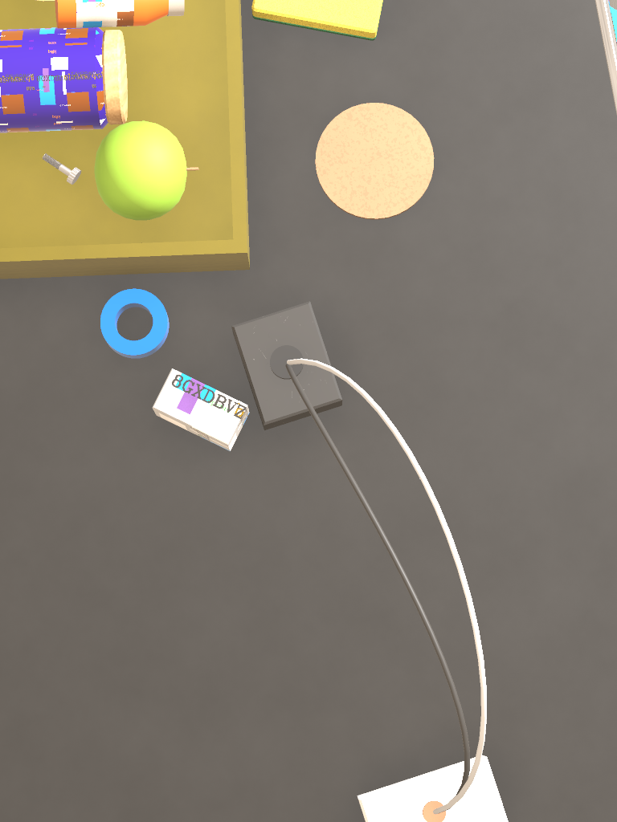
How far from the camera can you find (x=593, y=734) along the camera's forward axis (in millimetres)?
1920

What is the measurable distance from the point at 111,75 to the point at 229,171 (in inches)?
5.47

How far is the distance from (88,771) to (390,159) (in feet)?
1.884

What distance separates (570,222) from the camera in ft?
6.479

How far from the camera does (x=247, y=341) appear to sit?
6.308ft

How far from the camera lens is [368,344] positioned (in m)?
1.962

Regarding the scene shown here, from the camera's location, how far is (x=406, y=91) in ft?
6.527

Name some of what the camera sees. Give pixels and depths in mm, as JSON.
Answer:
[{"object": "jar", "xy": [62, 79], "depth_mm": 1903}, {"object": "bolt", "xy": [64, 169], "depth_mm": 1968}]

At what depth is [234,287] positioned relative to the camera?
1.968 metres

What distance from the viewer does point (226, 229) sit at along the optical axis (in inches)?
77.63

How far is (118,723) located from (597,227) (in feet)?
1.905

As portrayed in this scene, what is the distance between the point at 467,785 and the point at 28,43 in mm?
700

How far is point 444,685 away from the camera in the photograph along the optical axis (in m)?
1.926

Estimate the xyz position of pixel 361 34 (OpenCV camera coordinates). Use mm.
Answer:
(46, -321, 1983)

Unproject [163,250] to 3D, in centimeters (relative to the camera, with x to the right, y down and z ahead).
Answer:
(-11.8, -13.1, 189.6)
